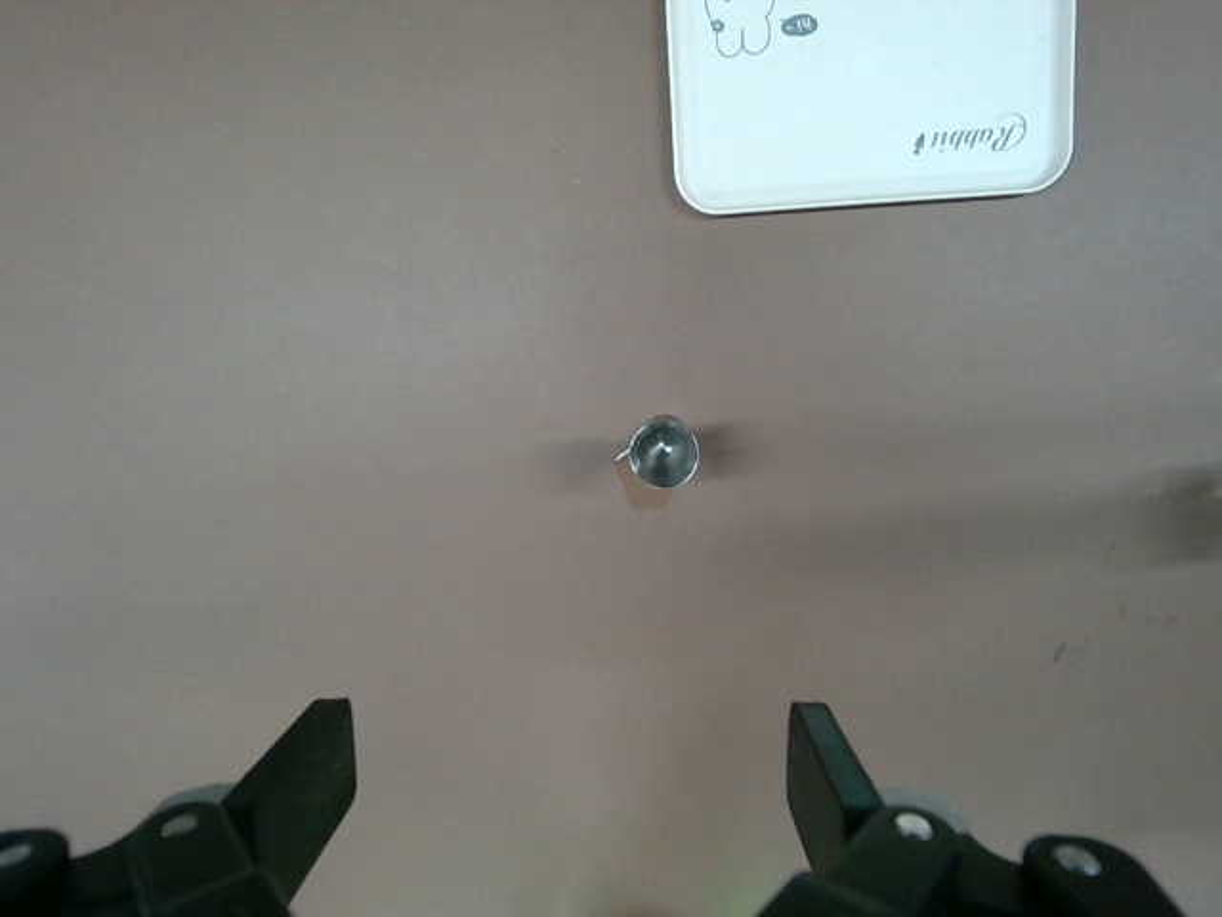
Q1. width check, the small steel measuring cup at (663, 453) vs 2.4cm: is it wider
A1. Yes.

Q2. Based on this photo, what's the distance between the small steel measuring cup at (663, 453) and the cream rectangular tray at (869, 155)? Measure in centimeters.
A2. 29.7cm.

